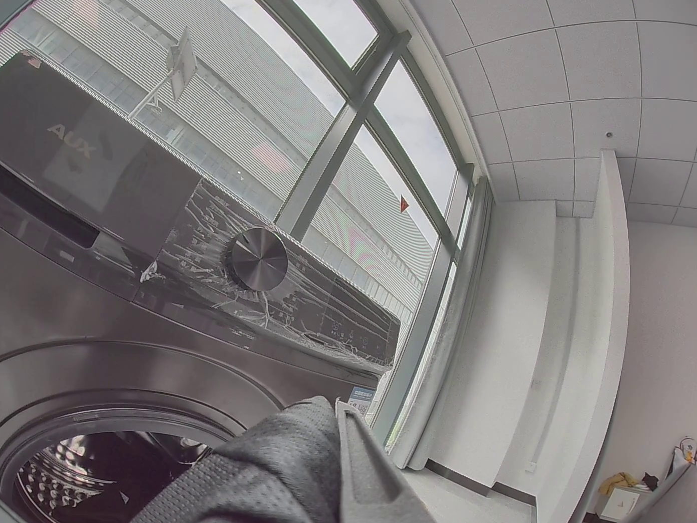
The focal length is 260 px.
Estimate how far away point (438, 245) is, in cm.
222.7
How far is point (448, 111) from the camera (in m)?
1.988
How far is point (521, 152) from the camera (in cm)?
194.9
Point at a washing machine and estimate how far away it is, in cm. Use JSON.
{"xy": [95, 315], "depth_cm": 15.7}
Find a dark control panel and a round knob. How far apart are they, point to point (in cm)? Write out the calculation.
Dark control panel: pixel (143, 196), depth ≈ 17.1 cm
Round knob: pixel (258, 260), depth ≈ 23.0 cm
Difference across the image ≈ 9.3 cm
Depth difference = 23.0 − 17.1 = 5.9 cm
Straight-line distance = √(difference across the image² + depth difference²) = √(9.3² + 5.9²) = 11.0 cm
